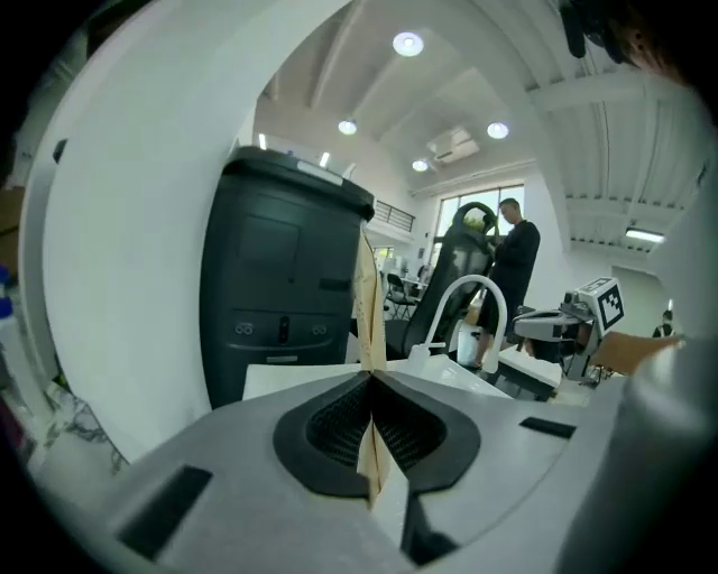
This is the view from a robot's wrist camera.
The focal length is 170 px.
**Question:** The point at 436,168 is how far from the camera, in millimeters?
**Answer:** Estimated at 5056 millimeters.

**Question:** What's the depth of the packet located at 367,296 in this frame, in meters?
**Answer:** Roughly 0.120 meters.

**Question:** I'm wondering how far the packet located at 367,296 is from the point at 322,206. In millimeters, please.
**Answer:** I get 446 millimeters.

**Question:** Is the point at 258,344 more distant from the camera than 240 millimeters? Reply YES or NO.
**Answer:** YES.

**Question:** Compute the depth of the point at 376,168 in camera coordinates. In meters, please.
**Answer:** I'd say 5.198 meters.

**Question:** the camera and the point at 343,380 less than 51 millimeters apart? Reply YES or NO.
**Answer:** NO.

